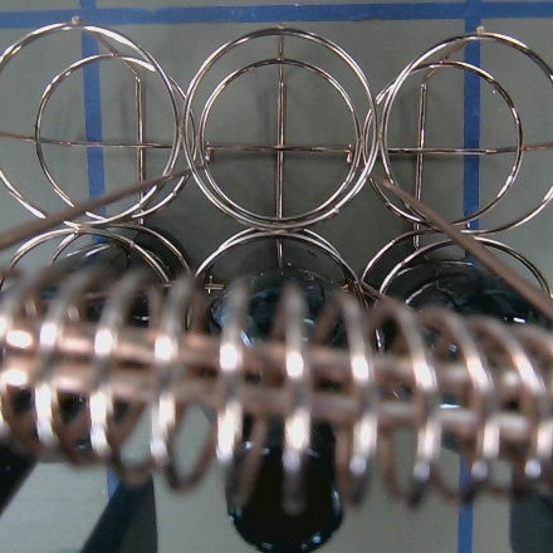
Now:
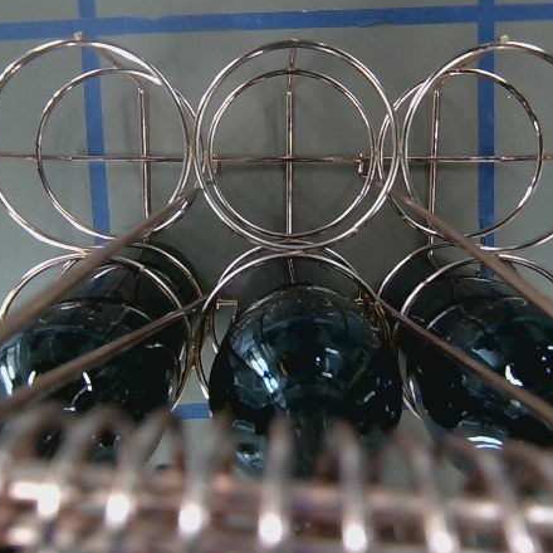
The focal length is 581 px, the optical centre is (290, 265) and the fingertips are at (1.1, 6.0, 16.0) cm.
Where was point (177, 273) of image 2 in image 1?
[169, 254]
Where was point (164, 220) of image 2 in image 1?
[156, 201]
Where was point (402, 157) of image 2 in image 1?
[382, 141]
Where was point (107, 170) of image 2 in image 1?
[104, 156]
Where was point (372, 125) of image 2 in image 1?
[356, 112]
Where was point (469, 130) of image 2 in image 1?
[456, 124]
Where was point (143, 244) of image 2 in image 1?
[137, 225]
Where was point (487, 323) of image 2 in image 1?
[457, 294]
